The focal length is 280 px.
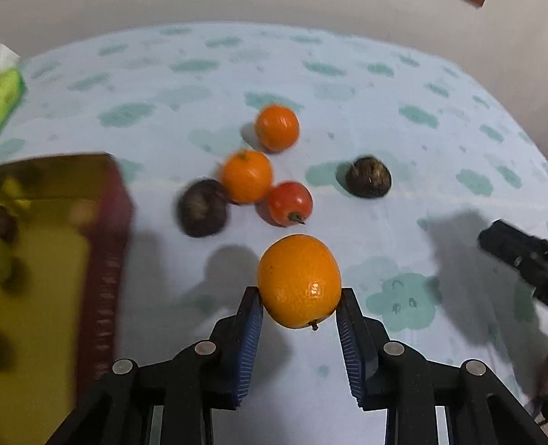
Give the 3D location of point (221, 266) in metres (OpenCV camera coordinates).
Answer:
(-0.034, 0.028, 0.180)

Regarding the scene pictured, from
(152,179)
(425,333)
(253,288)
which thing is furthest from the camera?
(152,179)

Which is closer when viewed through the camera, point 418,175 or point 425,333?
point 425,333

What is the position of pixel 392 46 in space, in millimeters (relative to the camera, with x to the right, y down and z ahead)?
(268, -417, 519)

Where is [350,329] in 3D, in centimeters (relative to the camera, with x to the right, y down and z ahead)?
(2.6, 3.8, 9.0)

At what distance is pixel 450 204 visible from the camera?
241 mm

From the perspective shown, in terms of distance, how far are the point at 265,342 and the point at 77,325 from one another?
105 millimetres

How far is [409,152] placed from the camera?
10.87 inches

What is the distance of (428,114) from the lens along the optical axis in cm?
34.1

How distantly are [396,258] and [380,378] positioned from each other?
14.7 centimetres

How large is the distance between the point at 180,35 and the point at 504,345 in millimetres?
620

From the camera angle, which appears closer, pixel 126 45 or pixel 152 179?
pixel 152 179

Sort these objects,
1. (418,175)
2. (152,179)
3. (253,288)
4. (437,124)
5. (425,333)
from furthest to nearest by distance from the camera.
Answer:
(437,124)
(418,175)
(152,179)
(425,333)
(253,288)

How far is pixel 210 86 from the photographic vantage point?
0.30 m

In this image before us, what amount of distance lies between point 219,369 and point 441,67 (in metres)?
0.74

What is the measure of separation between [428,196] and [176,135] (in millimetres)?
248

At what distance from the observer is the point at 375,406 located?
0.208 feet

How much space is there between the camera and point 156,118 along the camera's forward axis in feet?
0.84

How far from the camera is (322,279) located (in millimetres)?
105

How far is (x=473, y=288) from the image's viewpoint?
0.621ft

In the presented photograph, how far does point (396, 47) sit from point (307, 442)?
0.72 m

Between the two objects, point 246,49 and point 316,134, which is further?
point 246,49

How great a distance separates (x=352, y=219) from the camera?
0.21 meters
